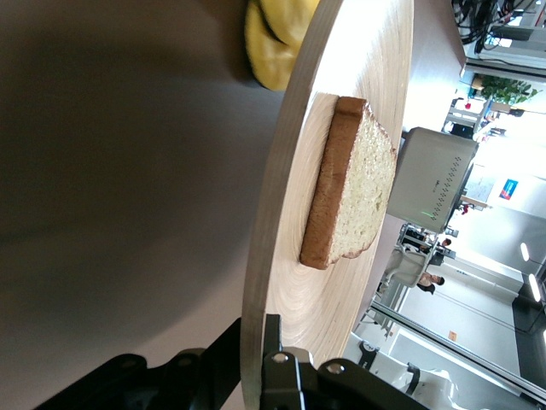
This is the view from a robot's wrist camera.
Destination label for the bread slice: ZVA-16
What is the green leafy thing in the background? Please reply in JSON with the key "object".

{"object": "plant"}

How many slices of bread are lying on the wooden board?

There is one slice of bread on the wooden board.

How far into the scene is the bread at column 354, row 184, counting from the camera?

7.7in

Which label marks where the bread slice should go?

The bread slice should go to the place labelled ZVA-16.

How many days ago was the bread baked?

Can't tell from the photo.

